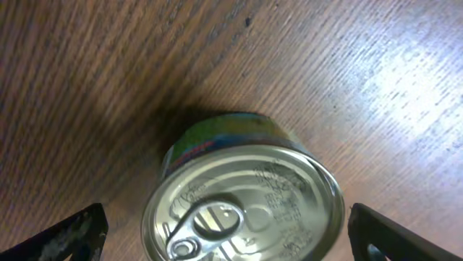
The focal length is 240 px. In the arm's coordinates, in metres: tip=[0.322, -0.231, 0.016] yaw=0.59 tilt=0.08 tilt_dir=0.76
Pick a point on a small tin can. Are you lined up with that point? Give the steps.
Small tin can: at (247, 202)
Where the gripper would land: (228, 216)
Error right in the picture: about 0.006 m
Error up in the picture: about 0.011 m
Picture right, in the arm's axes = (cos(yaw), sin(yaw)) = (cos(0.59), sin(0.59)) = (0.831, 0.556)
Picture up, in the arm's axes = (-sin(yaw), cos(yaw)) = (-0.556, 0.831)
Move = error right * picture right + error up * picture up = 0.006 * (0.831, 0.556) + 0.011 * (-0.556, 0.831) = (-0.001, 0.012) m
Goal = tip + move = (0.322, -0.231) + (-0.001, 0.012) = (0.321, -0.219) m
Distance to move = sqrt((-0.001)^2 + 0.012^2) = 0.012 m
Lined up (within 0.02 m)? 0.012 < 0.02, so yes
